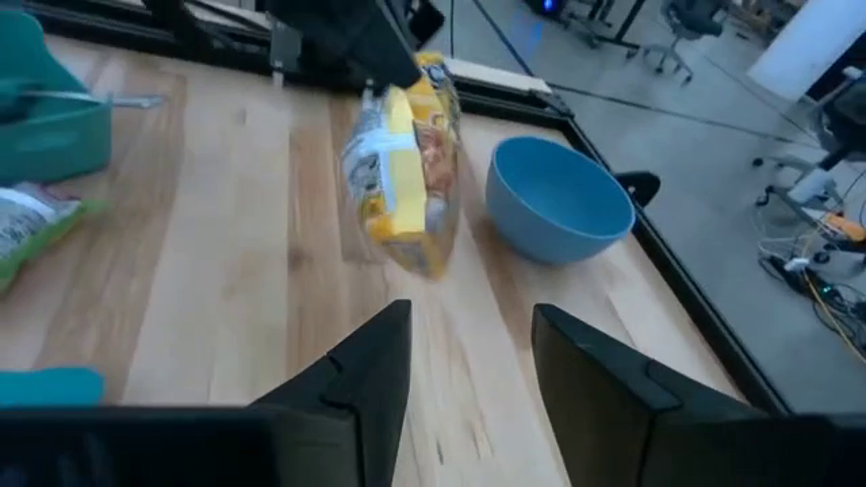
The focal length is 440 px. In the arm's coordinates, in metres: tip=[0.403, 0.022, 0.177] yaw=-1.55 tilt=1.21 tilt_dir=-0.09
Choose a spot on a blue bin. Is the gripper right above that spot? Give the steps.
Blue bin: pixel (560, 209)
Where the gripper would land: below the image
Error right in the image ~ 0.187 m
Error up in the image ~ 0.320 m
Image right, in the arm's axes = (cos(yaw), sin(yaw)) = (cos(-1.55), sin(-1.55)) = (0.021, -1.000)
Image up, in the arm's axes = (-sin(yaw), cos(yaw)) = (1.000, 0.021)
Move = error right * image right + error up * image up = 0.187 * (0.021, -1.000) + 0.320 * (1.000, 0.021) = (0.324, -0.180) m
Target = tip + move = (0.403, 0.022) + (0.324, -0.180) = (0.727, -0.158) m
Distance to move = sqrt(0.324**2 + (-0.180)**2) = 0.371 m
Lined up (within 0.02 m)? 0.371 >= 0.02, so no
